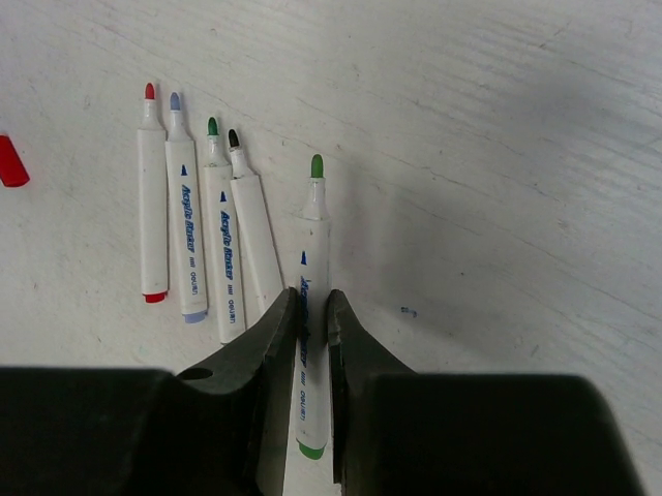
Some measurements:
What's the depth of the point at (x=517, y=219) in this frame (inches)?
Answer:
Around 5.4in.
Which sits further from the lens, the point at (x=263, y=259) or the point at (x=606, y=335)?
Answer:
It would be the point at (x=263, y=259).
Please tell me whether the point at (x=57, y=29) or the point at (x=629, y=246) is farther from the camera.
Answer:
It would be the point at (x=57, y=29).
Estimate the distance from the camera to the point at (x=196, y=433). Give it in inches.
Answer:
It's roughly 1.8in from the lens.
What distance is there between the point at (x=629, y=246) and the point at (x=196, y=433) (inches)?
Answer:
They're about 5.4in apart.
